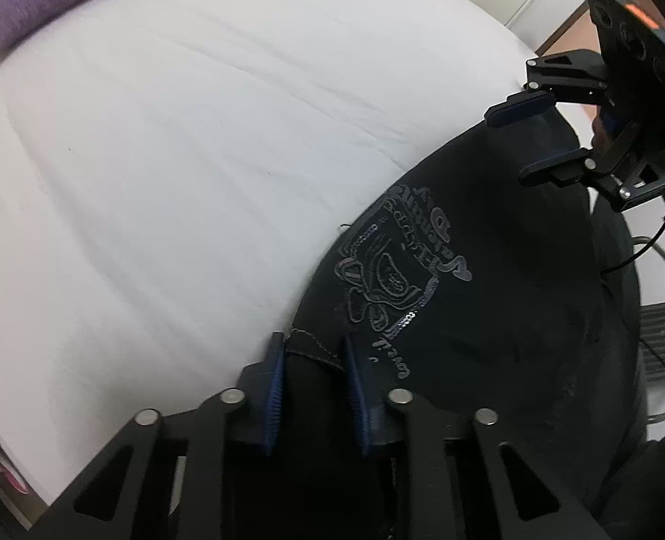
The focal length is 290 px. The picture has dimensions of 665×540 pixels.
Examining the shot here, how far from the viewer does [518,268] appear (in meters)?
0.193

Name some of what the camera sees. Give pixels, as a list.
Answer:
- white bed (184, 155)
- foot pedal (664, 341)

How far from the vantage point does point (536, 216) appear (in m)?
0.194

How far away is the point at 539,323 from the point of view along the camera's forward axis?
18.5 centimetres

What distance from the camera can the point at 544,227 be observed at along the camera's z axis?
19.4 cm

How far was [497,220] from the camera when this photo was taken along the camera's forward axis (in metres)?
0.194

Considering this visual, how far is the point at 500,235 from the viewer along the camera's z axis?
0.194m
